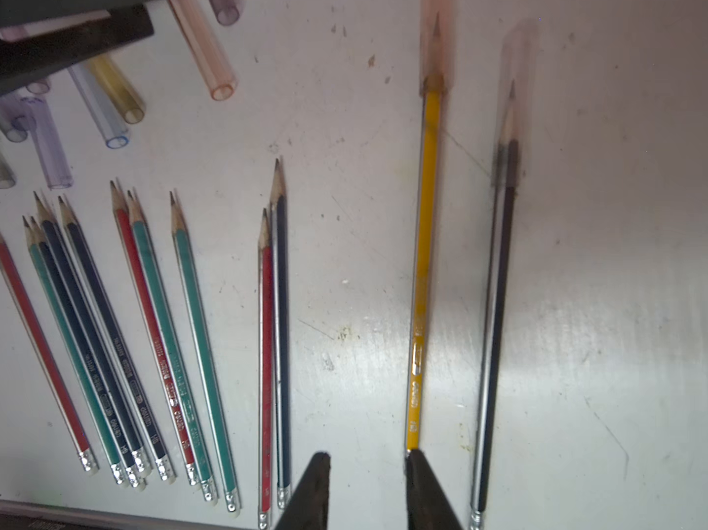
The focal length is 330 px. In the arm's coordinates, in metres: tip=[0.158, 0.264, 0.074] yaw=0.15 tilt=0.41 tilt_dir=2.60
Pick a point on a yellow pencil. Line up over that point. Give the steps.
Yellow pencil: pixel (422, 271)
Spot straight below the gripper: (417, 367)
Gap right in the picture ≈ 0.000 m
Gap up in the picture ≈ 0.043 m
Picture right, in the arm's axes = (cos(yaw), sin(yaw)) = (cos(0.15), sin(0.15)) = (0.989, 0.149)
Picture up, in the arm's axes = (-sin(yaw), cos(yaw)) = (-0.149, 0.989)
Move = gap right × picture right + gap up × picture up = 0.000 × (0.989, 0.149) + 0.043 × (-0.149, 0.989) = (-0.006, 0.043) m
New position = tip + move = (0.158, 0.264) + (-0.006, 0.043) = (0.152, 0.307) m
Length of the move = √((-0.006)² + 0.043²) = 0.043 m
Already lined up (within 0.02 m)? 0.043 ≥ 0.02, so no
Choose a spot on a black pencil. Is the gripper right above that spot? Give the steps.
Black pencil: pixel (496, 318)
Spot straight below the gripper: (417, 367)
Gap right in the picture ≈ 0.033 m
Gap up in the picture ≈ 0.026 m
Picture right, in the arm's axes = (cos(yaw), sin(yaw)) = (cos(0.15), sin(0.15)) = (0.989, 0.149)
Picture up, in the arm's axes = (-sin(yaw), cos(yaw)) = (-0.149, 0.989)
Move = gap right × picture right + gap up × picture up = 0.033 × (0.989, 0.149) + 0.026 × (-0.149, 0.989) = (0.029, 0.031) m
New position = tip + move = (0.158, 0.264) + (0.029, 0.031) = (0.187, 0.295) m
Length of the move = √(0.029² + 0.031²) = 0.042 m
Lined up (within 0.02 m)? 0.042 ≥ 0.02, so no
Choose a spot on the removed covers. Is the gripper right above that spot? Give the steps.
Removed covers: pixel (115, 88)
Spot straight below the gripper: (417, 367)
Gap right in the picture ≈ -0.167 m
Gap up in the picture ≈ 0.126 m
Picture right, in the arm's axes = (cos(yaw), sin(yaw)) = (cos(0.15), sin(0.15)) = (0.989, 0.149)
Picture up, in the arm's axes = (-sin(yaw), cos(yaw)) = (-0.149, 0.989)
Move = gap right × picture right + gap up × picture up = -0.167 × (0.989, 0.149) + 0.126 × (-0.149, 0.989) = (-0.184, 0.100) m
New position = tip + move = (0.158, 0.264) + (-0.184, 0.100) = (-0.026, 0.364) m
Length of the move = √((-0.184)² + 0.100²) = 0.209 m
Lined up (within 0.02 m)? 0.209 ≥ 0.02, so no
